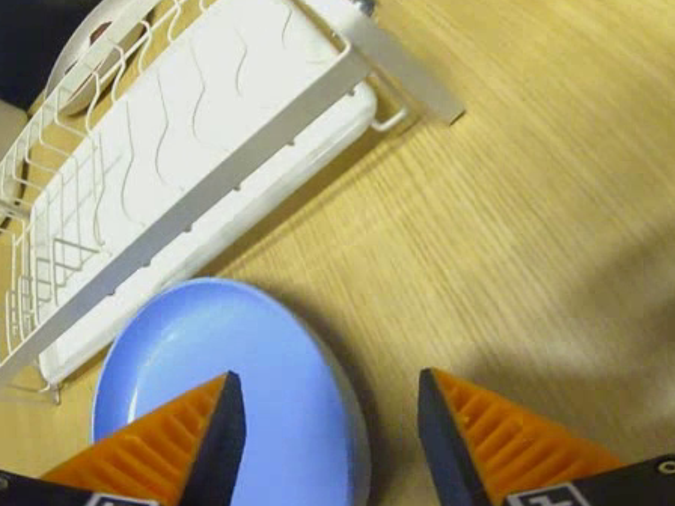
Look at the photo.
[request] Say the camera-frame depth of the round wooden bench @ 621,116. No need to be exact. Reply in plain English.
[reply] Depth: 17 centimetres.
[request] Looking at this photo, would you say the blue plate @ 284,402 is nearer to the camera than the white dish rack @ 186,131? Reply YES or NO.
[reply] YES
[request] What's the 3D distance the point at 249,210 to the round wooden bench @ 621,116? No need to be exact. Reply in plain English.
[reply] Somewhere around 18 centimetres.
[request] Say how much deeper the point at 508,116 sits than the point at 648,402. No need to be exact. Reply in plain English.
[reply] Around 7 centimetres deeper.
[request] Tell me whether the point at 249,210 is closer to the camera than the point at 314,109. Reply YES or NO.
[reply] NO
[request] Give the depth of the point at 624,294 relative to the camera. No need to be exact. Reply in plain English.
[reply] 16 centimetres or so.
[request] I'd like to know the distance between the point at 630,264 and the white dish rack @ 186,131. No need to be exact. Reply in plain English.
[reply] 31 centimetres or so.
